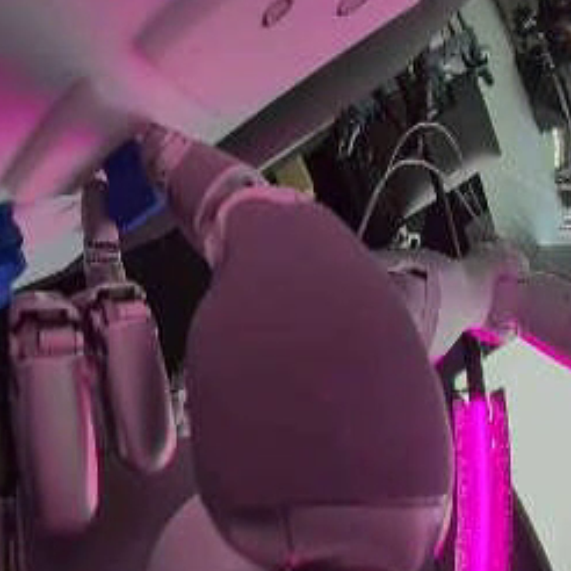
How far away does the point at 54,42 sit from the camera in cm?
4.9

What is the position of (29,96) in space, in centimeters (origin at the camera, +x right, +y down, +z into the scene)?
(-6.3, -4.0, 5.6)

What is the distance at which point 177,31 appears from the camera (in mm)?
73

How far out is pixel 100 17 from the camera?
5.3cm

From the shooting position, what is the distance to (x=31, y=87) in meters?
0.05

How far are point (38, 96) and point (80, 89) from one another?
0.51 inches

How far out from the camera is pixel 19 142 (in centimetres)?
6.7

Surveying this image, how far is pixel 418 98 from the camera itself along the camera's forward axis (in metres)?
0.61

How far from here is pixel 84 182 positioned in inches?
4.64

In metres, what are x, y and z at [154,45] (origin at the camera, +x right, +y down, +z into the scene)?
(-0.034, -0.056, 0.074)

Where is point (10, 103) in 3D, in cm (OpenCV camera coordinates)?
(-6.6, -3.8, 5.2)

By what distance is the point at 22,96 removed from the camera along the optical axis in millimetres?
53

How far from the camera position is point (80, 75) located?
6.5 cm
